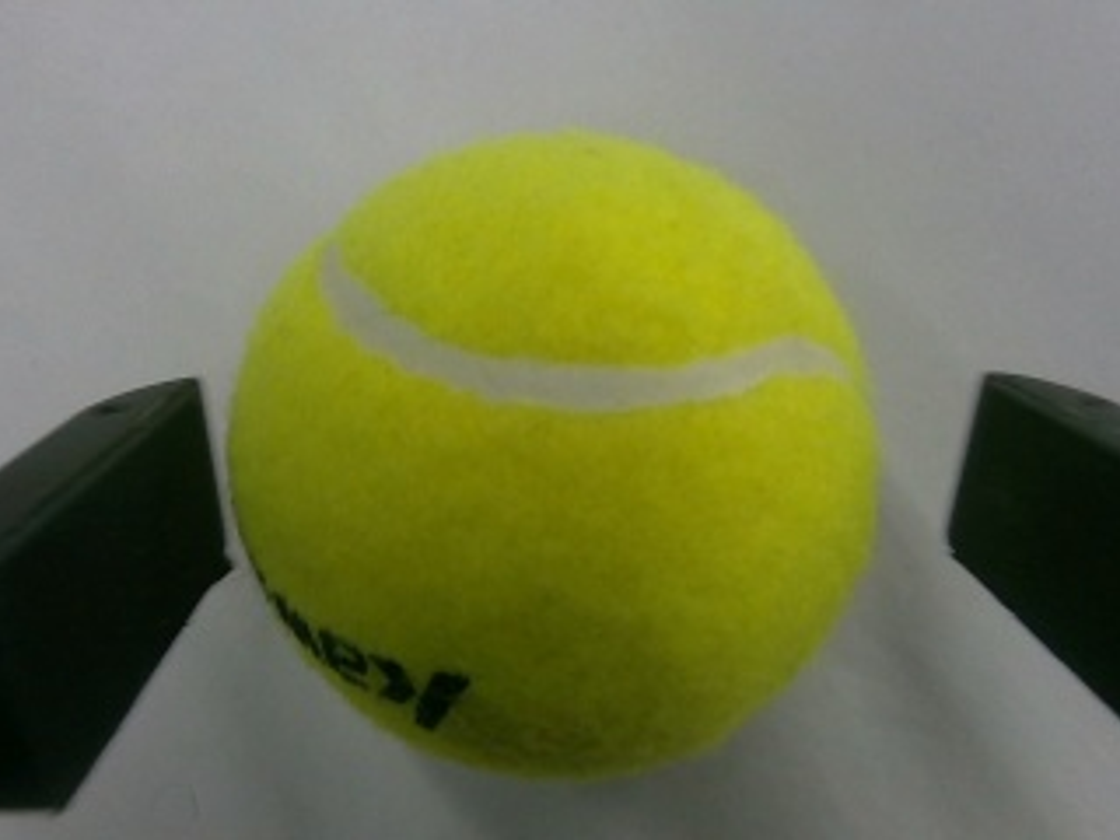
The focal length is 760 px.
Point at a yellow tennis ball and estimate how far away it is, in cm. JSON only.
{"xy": [551, 456], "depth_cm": 5.7}
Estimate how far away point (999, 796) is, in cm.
11.4
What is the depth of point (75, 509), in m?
0.07
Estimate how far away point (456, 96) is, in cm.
12.1
